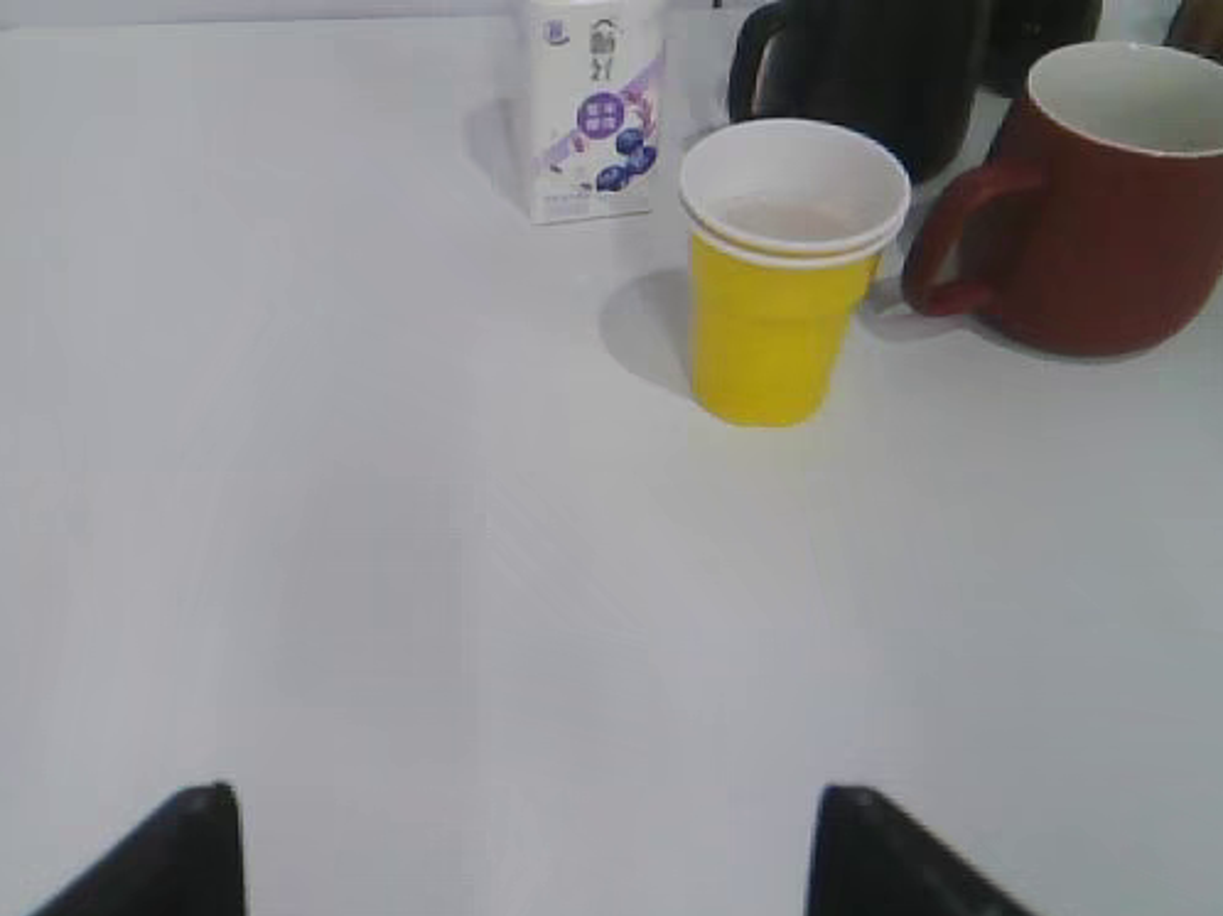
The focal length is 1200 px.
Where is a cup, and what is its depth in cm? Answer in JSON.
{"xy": [1094, 227], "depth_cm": 40.5}
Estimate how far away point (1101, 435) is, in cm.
41.6
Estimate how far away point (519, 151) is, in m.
0.506
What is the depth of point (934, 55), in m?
0.482
